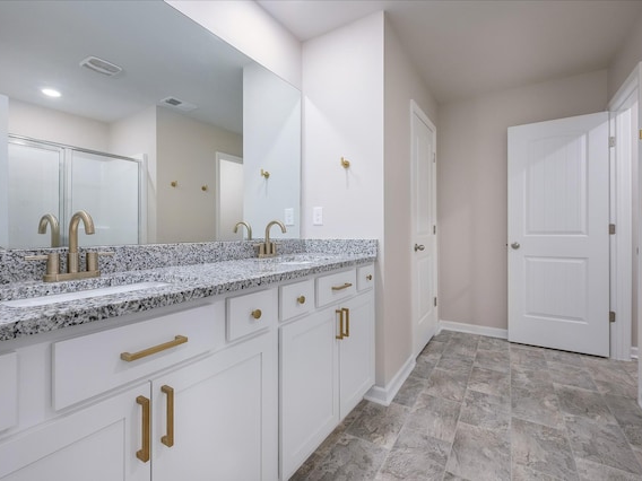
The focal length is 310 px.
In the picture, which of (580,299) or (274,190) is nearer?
(274,190)

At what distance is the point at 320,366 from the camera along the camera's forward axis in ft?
4.37

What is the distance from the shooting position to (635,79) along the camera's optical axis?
1.90 metres

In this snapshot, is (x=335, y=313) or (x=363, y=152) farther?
(x=363, y=152)

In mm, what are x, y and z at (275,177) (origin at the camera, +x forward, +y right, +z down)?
(2010, -289, -400)

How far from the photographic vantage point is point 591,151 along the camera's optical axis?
2.46 meters

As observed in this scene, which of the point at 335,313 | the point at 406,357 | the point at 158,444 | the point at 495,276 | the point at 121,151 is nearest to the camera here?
the point at 158,444

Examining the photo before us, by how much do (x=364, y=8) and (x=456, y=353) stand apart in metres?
2.57

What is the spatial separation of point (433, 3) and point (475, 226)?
1.95 meters

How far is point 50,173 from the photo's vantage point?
106 cm

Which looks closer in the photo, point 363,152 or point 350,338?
point 350,338

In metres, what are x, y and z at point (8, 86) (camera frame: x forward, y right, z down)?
(0.98, -0.96, -0.47)

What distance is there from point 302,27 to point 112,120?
1.40m

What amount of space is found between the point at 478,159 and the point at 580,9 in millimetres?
1302

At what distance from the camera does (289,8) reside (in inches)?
72.6

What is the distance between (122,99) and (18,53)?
0.29 m

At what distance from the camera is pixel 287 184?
2.09m

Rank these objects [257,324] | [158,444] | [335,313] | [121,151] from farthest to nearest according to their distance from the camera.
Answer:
[335,313], [121,151], [257,324], [158,444]

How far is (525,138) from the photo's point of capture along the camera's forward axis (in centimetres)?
271

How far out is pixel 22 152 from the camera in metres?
0.99

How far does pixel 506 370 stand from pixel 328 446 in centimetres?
151

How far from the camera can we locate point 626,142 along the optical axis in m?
2.37

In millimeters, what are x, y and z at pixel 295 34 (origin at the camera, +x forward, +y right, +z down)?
(2094, -166, -1373)
